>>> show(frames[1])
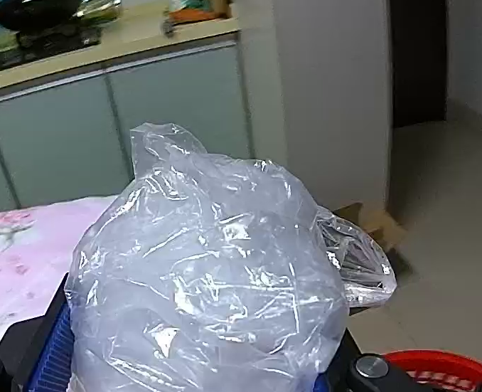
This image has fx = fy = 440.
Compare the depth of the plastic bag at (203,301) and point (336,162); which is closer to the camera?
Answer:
The plastic bag at (203,301), I think.
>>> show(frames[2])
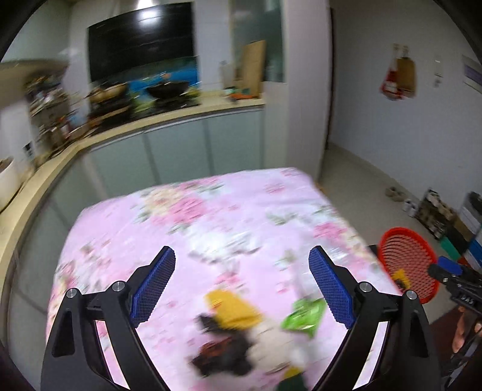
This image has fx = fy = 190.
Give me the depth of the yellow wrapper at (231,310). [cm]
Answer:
I'd say 18.1 cm.
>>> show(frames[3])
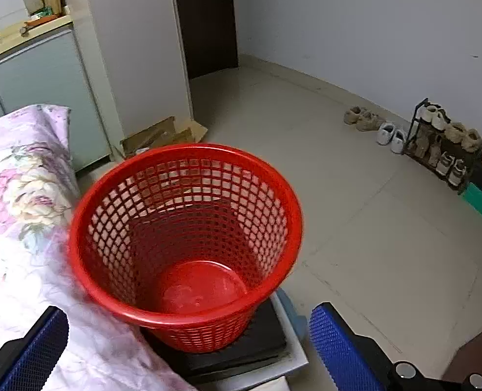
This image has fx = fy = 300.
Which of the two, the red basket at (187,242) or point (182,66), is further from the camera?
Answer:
I think point (182,66).
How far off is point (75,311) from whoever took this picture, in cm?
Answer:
It's 16.9 cm away.
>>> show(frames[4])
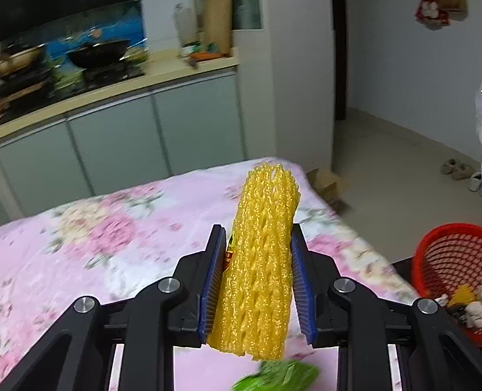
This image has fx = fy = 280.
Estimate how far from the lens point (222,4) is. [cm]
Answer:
Somewhere near 97.2 cm.
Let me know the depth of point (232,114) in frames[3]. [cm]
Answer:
Somewhere near 172.4 cm.
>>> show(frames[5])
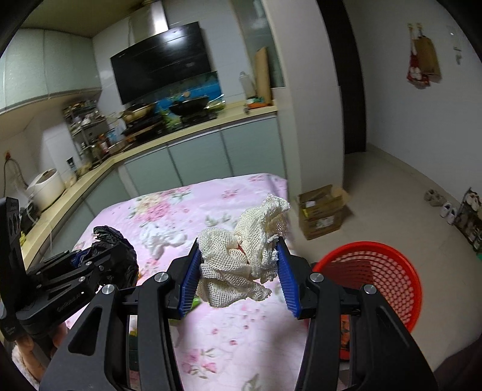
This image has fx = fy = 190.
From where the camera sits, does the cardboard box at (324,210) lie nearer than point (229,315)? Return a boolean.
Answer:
False
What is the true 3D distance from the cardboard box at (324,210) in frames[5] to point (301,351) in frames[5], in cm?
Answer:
~96.5 cm
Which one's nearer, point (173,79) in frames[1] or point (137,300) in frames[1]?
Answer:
I'd say point (137,300) in frames[1].
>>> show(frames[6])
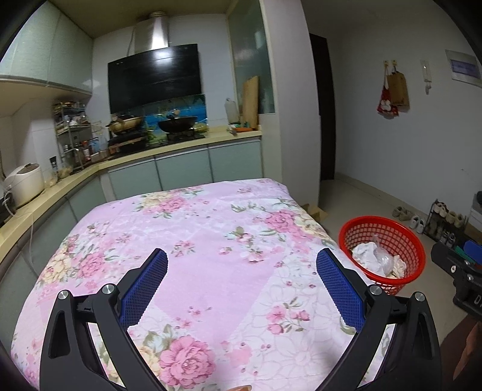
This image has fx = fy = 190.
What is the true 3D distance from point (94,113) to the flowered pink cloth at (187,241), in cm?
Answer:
Just about 174.6 cm.
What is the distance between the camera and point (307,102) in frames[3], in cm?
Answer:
Close to 184.9 cm.
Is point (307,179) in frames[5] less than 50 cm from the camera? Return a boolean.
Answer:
False
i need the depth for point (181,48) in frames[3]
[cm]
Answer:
Close to 105.1 cm.
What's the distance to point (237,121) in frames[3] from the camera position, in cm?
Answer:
Close to 165.6 cm.
